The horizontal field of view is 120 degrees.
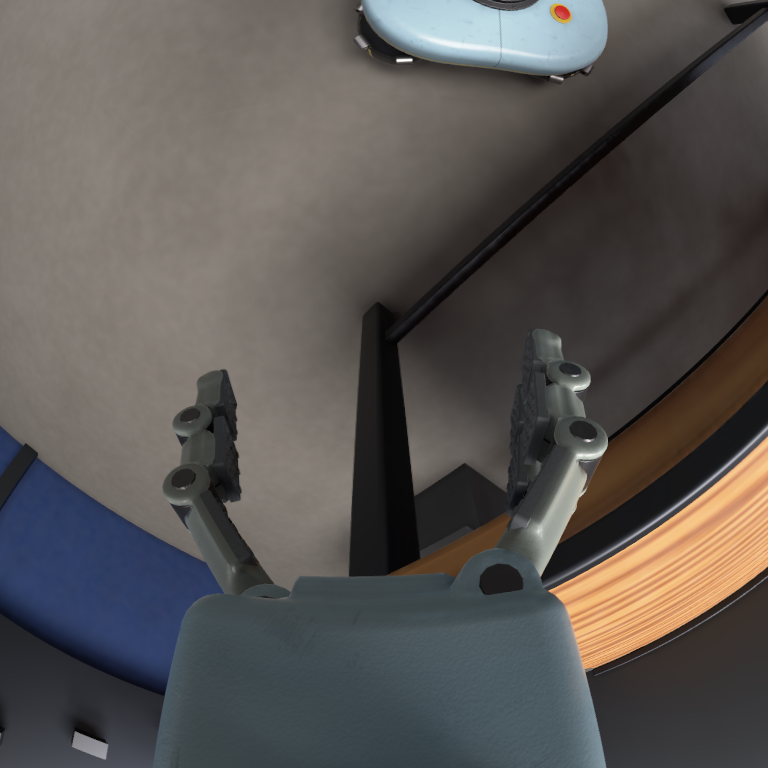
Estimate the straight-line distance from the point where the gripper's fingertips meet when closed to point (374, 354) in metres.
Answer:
0.632

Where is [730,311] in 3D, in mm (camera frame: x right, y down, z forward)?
(1423, -298, 1012)

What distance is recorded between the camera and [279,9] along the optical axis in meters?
0.539

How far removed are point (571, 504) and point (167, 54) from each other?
3.915 ft

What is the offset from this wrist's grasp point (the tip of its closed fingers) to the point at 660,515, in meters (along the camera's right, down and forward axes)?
(0.166, 0.078, 0.017)

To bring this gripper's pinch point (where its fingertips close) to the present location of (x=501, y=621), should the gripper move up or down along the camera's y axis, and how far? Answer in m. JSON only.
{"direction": "down", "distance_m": 0.037}

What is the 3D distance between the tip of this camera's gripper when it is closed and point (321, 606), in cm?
10.2

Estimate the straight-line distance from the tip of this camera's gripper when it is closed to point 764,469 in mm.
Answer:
358

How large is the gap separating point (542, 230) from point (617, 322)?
440mm

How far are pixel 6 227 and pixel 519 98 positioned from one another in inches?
68.50

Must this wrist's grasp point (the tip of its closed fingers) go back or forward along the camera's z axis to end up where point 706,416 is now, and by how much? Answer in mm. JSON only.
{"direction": "forward", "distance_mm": 30}

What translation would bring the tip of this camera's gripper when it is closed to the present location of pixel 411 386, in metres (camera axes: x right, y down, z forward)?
(0.093, 0.009, 1.038)

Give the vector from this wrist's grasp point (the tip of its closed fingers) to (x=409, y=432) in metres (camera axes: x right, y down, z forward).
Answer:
(0.094, 0.173, 1.151)

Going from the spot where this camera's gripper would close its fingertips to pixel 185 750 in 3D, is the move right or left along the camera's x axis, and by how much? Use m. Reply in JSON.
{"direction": "left", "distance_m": 0.023}

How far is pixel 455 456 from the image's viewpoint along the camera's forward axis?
137.4cm

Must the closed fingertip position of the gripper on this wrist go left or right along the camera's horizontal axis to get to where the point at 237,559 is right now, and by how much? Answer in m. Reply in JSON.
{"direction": "left", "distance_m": 0.029}

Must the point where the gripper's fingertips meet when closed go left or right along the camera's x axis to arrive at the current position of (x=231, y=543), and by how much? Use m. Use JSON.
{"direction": "left", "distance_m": 0.032}

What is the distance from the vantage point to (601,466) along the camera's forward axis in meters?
0.226

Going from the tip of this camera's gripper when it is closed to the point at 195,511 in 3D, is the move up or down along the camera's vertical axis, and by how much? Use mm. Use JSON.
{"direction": "down", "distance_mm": 35}

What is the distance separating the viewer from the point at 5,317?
0.940 metres
